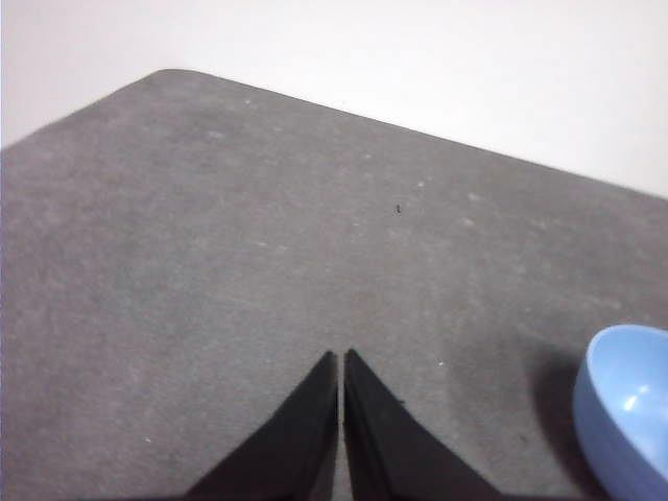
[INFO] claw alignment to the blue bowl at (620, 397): Right by 17.5 centimeters / down by 12.1 centimeters
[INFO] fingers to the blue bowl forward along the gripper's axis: 14.4 centimeters
